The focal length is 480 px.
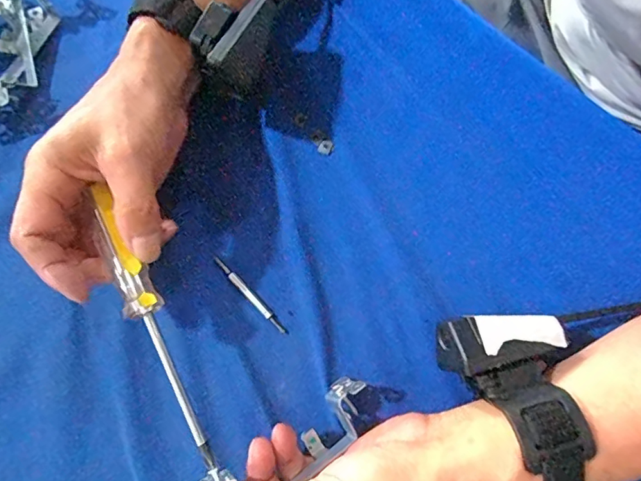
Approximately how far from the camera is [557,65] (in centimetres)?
45.9

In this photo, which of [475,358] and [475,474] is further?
[475,358]

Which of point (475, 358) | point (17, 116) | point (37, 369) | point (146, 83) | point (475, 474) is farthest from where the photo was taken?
point (17, 116)

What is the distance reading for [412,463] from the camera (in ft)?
0.738

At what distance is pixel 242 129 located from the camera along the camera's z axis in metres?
0.347

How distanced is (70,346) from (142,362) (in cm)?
5.1

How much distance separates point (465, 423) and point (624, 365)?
0.301ft

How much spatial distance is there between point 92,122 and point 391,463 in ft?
0.783

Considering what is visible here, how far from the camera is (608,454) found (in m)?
0.233

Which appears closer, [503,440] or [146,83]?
[503,440]

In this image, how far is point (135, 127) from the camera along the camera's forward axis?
0.269 meters

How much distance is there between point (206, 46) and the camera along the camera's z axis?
302mm

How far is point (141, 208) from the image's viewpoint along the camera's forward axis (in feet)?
0.879

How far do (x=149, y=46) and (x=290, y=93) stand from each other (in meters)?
0.109

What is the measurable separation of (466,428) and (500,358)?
0.041 meters

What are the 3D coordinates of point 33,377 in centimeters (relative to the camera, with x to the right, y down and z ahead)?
(-19.0, 9.1, 31.7)

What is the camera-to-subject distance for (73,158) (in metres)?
0.265

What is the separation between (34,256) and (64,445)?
13.2cm

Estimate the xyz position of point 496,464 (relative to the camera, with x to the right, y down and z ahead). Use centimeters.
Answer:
(8.4, 10.6, 22.8)

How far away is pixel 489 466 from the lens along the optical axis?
0.746 ft

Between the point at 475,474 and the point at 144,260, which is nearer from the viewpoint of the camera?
the point at 475,474

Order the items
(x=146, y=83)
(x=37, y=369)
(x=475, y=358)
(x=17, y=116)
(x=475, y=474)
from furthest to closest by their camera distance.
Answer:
(x=17, y=116) > (x=37, y=369) > (x=146, y=83) > (x=475, y=358) > (x=475, y=474)

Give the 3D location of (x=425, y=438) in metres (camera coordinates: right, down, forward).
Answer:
(0.053, 0.101, 0.245)
